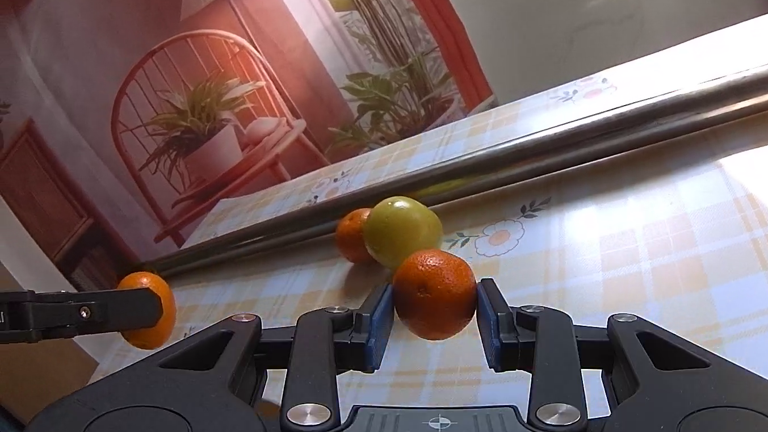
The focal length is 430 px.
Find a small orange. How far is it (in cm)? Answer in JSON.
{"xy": [352, 235], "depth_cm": 28.1}
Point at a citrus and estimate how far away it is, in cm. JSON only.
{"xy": [402, 231], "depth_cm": 24.4}
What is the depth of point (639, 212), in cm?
20.8
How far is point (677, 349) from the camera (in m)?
0.072
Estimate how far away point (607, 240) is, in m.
0.206
